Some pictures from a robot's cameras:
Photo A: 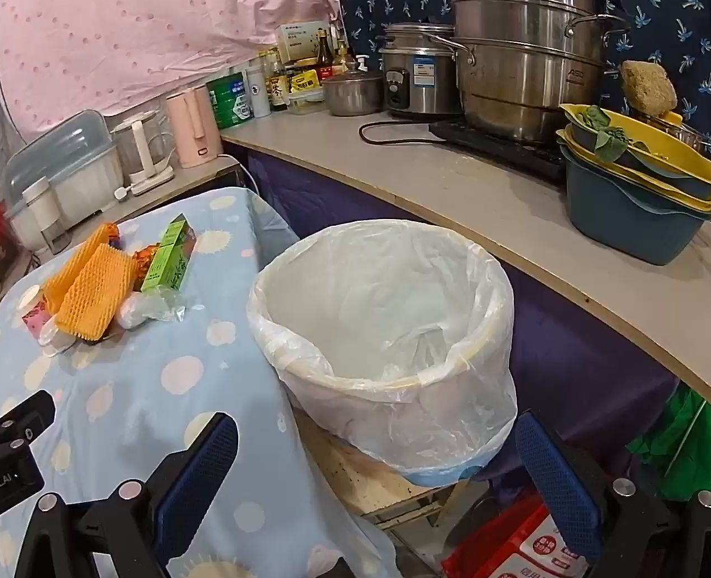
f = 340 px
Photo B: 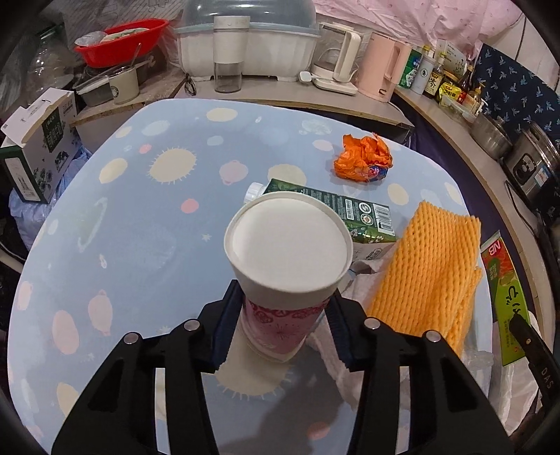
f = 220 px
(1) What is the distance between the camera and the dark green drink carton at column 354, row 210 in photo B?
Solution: Approx. 17 cm
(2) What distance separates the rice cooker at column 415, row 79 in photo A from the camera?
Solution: Approx. 69 cm
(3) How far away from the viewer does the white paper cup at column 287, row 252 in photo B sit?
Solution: Approx. 8 cm
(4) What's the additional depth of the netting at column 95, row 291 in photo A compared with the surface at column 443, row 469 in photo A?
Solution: Approx. 5 cm
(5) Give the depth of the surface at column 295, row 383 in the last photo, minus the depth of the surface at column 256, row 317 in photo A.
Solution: -17 cm
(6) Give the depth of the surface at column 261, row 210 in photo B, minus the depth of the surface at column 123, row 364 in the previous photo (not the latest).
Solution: -23 cm
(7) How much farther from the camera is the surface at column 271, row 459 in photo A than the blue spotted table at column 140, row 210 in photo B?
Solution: 4 cm
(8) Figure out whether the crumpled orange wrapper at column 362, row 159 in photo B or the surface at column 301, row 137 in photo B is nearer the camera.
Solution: The crumpled orange wrapper at column 362, row 159 in photo B
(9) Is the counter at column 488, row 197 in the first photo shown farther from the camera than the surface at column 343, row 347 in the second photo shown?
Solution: Yes
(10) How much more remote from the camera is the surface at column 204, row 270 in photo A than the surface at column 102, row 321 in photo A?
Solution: Approx. 13 cm
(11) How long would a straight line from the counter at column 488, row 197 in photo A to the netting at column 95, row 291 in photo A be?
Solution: Approx. 52 cm
